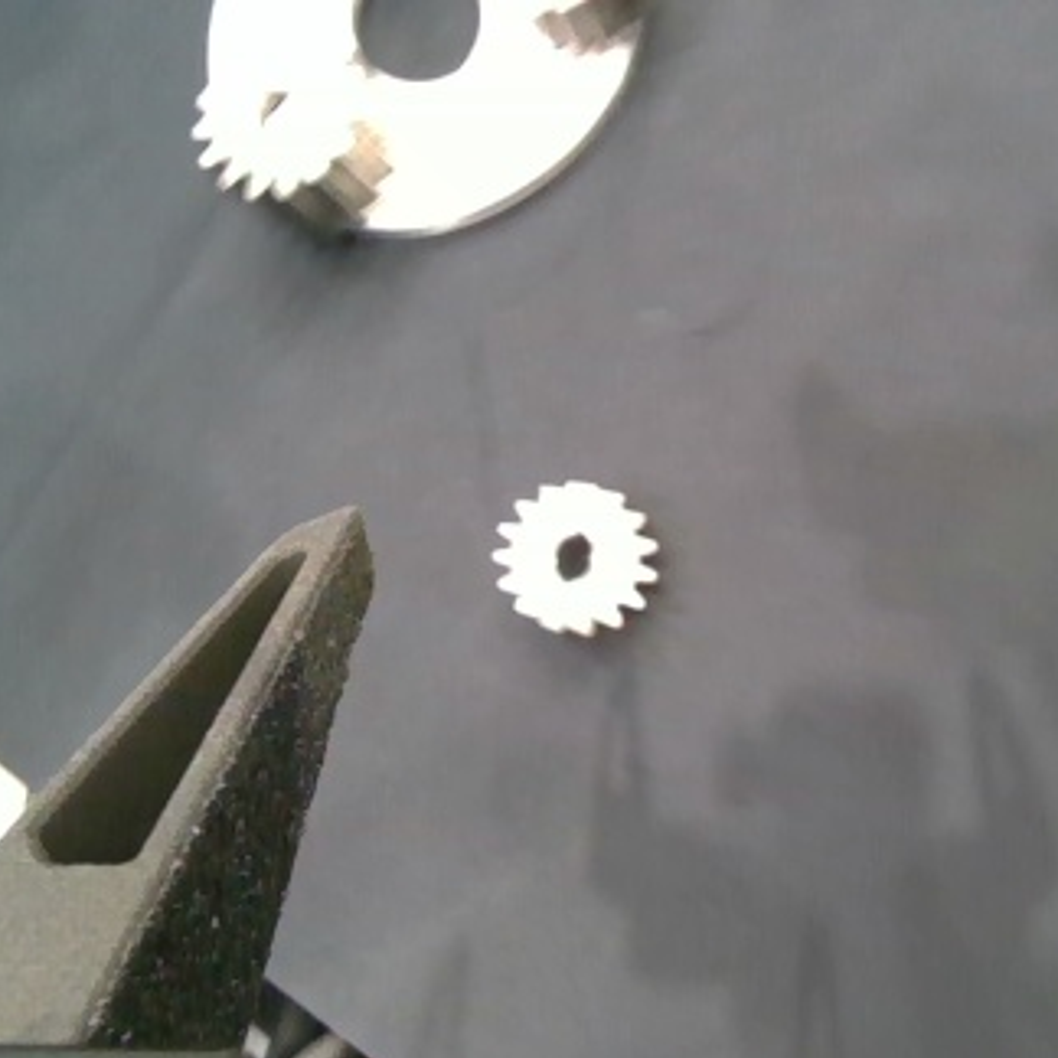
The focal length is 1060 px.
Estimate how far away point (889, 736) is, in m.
0.295
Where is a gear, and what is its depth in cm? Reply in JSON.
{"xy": [573, 556], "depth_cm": 29.7}
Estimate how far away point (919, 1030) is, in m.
0.287
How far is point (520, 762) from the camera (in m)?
0.311
